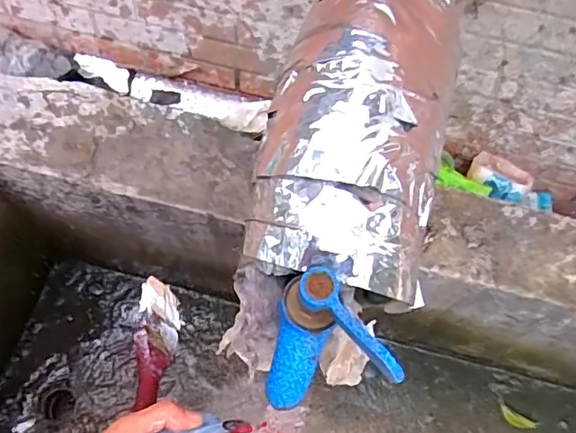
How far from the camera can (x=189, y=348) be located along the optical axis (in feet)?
2.676

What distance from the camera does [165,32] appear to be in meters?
0.764

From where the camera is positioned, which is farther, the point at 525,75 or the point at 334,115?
the point at 525,75

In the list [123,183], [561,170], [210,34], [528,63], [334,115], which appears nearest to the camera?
[334,115]

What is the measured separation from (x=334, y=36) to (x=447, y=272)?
1.235 feet

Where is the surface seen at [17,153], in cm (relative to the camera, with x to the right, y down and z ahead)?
(-30.6, -7.2, 58.3)

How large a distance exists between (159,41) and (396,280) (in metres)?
0.672

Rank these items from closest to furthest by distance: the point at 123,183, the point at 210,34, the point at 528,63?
the point at 123,183, the point at 528,63, the point at 210,34

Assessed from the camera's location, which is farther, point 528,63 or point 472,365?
point 472,365

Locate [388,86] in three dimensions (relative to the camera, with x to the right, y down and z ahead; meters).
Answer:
(0.046, -0.059, 0.236)

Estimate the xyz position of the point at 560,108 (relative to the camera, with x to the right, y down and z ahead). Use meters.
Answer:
(0.379, -0.149, 0.716)

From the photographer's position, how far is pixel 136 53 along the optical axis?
81.4cm

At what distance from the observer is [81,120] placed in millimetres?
611

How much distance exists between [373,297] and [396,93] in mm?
94

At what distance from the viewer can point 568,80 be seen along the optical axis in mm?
675

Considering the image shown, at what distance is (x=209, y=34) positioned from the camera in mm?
740

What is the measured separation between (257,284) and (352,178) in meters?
0.067

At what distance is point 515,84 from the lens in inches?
27.54

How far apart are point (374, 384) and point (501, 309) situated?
0.268 m

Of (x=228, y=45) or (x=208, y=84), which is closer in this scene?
(x=228, y=45)

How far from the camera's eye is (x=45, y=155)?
588 millimetres

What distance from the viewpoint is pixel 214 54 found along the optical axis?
0.767 metres

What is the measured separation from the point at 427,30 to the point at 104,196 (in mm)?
443
